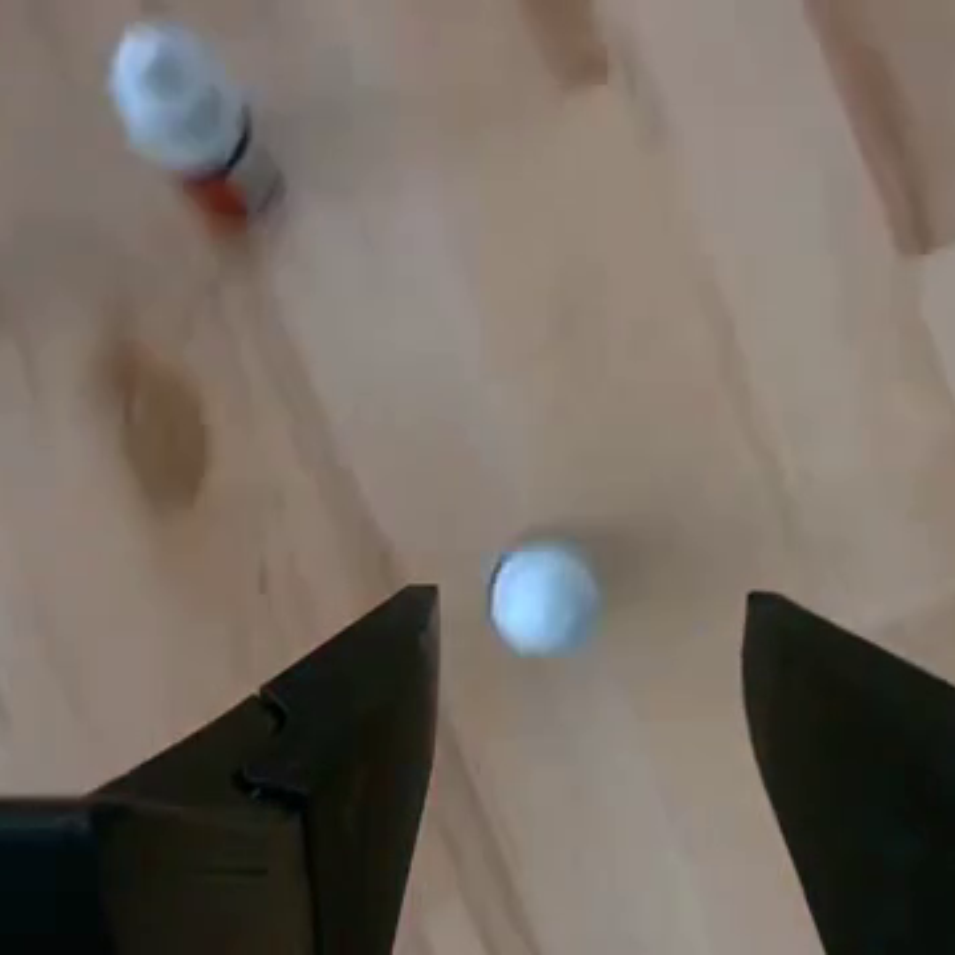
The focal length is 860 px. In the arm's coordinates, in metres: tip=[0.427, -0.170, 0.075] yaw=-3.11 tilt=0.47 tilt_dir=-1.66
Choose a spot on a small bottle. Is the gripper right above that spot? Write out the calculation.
Small bottle: pixel (179, 96)
Spot straight below the gripper: (578, 624)
Error right in the image ≈ -0.063 m
Error up in the image ≈ 0.080 m
Image right, in the arm's axes = (cos(yaw), sin(yaw)) = (cos(-3.11), sin(-3.11)) = (-1.000, -0.032)
Image up, in the arm's axes = (-sin(yaw), cos(yaw)) = (0.032, -1.000)
Move = error right × image right + error up × image up = -0.063 × (-1.000, -0.032) + 0.080 × (0.032, -1.000) = (0.066, -0.078) m
New position = tip + move = (0.427, -0.170) + (0.066, -0.078) = (0.493, -0.248) m
Distance to move = √(0.066² + (-0.078)²) = 0.102 m
Lined up (within 0.02 m)? 0.102 ≥ 0.02, so no
